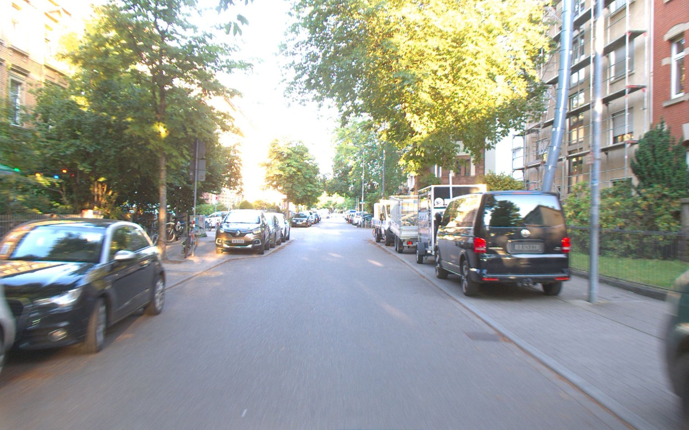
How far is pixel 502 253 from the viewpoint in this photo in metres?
10.7

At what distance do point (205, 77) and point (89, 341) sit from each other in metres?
13.0

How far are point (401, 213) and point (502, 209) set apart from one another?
38.1 feet

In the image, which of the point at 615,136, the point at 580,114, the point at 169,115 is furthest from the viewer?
the point at 580,114

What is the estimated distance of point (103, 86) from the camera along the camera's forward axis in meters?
18.6

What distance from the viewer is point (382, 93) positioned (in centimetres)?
2561

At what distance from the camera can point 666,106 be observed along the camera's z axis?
70.2 feet

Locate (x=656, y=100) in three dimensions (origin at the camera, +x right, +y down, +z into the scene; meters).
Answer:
(11.77, -4.11, 22.08)

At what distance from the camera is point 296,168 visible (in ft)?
204

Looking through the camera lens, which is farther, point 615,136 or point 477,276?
point 615,136

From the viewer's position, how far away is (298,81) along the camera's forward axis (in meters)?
24.3

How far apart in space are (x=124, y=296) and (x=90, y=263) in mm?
643

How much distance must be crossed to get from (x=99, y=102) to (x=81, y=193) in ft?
10.5

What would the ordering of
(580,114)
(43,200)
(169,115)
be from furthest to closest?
(580,114), (43,200), (169,115)

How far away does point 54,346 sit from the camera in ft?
19.7

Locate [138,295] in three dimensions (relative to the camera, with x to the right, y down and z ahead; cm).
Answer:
(-278, 104, 798)

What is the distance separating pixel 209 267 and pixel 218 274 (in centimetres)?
177

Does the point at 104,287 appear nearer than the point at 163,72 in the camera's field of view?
Yes

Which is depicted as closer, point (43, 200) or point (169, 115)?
point (169, 115)

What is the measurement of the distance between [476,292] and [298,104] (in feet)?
50.0

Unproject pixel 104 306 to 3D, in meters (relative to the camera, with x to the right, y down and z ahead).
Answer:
(-2.76, 1.01, 6.79)

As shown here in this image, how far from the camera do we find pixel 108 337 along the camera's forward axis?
729 cm

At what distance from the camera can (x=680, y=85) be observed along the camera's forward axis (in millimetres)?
21717
